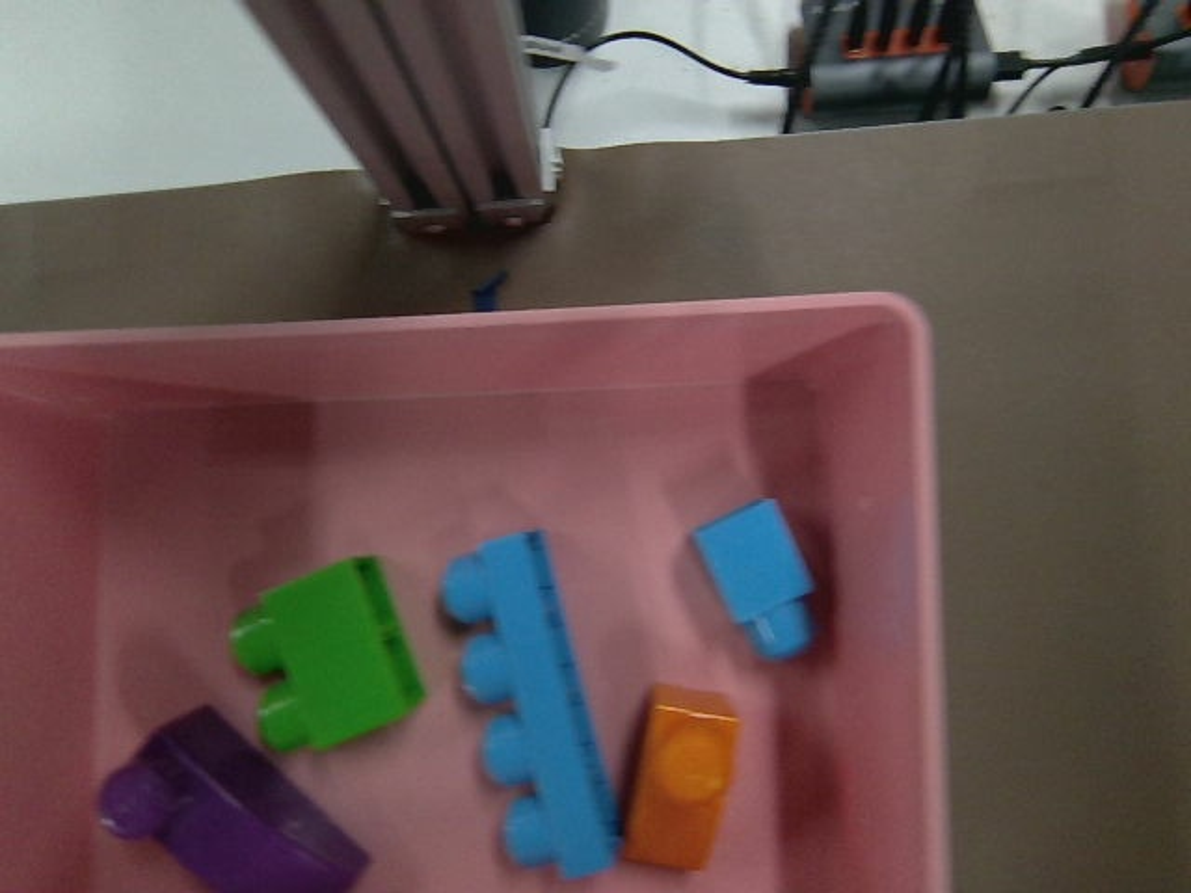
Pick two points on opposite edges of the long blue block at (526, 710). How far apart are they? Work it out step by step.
True size ~ 3.6 cm
Edges: (492, 720), (584, 696)
Size in the image = sqrt((584 - 492)**2 + (720 - 696)**2) = 95 px
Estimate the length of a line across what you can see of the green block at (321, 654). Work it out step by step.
True size ~ 6.3 cm
Edges: (294, 580), (352, 737)
Size in the image = sqrt((352 - 294)**2 + (737 - 580)**2) = 167 px
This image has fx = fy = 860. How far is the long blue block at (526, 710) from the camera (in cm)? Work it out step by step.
Depth = focal length * true size / size in the image = 860 * 3.6 / 95 = 32.6 cm
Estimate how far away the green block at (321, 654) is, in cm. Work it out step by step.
Depth = focal length * true size / size in the image = 860 * 6.3 / 167 = 32.4 cm
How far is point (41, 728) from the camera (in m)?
0.33
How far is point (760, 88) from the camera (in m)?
0.48
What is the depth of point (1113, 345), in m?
0.36
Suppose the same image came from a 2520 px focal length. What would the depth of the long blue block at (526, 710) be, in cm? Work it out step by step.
Depth = focal length * true size / size in the image = 2520 * 3.6 / 95 = 95.5 cm
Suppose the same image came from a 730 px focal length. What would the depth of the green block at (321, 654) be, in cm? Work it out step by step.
Depth = focal length * true size / size in the image = 730 * 6.3 / 167 = 27.5 cm
